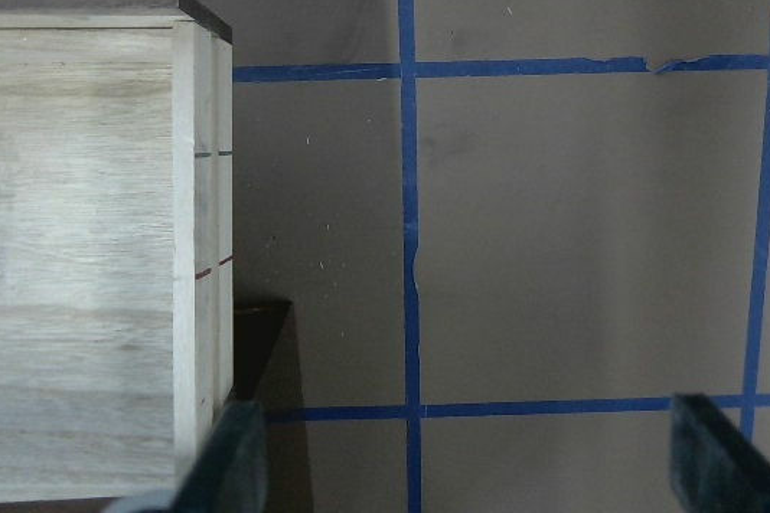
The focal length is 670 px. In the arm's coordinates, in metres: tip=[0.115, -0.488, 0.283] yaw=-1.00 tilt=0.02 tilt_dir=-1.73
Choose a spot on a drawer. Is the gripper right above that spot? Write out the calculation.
Drawer: at (65, 255)
Spot straight below the gripper: (426, 205)
Gap right in the image ~ -0.181 m
Gap up in the image ~ 0.000 m
Image right, in the arm's axes = (cos(yaw), sin(yaw)) = (cos(-1.00), sin(-1.00)) = (0.540, -0.841)
Image up, in the arm's axes = (-sin(yaw), cos(yaw)) = (0.841, 0.540)
Move = gap right * image right + gap up * image up = -0.181 * (0.540, -0.841) + 0.000 * (0.841, 0.540) = (-0.098, 0.152) m
Goal = tip + move = (0.115, -0.488) + (-0.098, 0.152) = (0.017, -0.336) m
Distance to move = sqrt((-0.098)**2 + 0.152**2) = 0.181 m
Lined up (within 0.02 m)? 0.181 >= 0.02, so no
